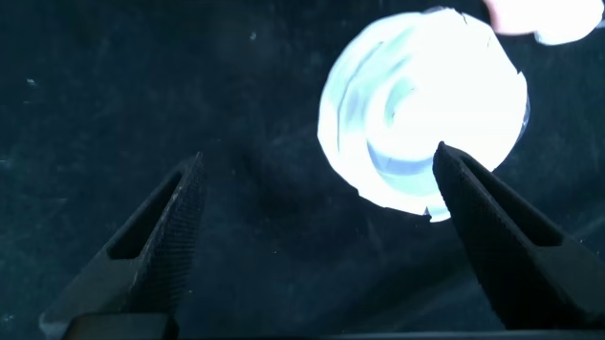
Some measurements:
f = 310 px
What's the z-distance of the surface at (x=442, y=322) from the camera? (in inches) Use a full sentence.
Relative to the camera, the surface at (x=442, y=322) sits at a depth of 9.6in.
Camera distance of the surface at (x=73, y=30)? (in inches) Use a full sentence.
From the lens, the surface at (x=73, y=30) is about 5.1in away.
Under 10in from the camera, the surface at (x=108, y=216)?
Yes
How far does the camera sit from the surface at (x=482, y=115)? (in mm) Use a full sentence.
From where the picture was taken, the surface at (x=482, y=115) is about 153mm away.
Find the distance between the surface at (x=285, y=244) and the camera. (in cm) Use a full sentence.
The distance from the camera to the surface at (x=285, y=244) is 19.0cm.
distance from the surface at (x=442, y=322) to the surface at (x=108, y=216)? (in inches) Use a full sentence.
The distance separating the surface at (x=442, y=322) and the surface at (x=108, y=216) is roughly 9.8in.
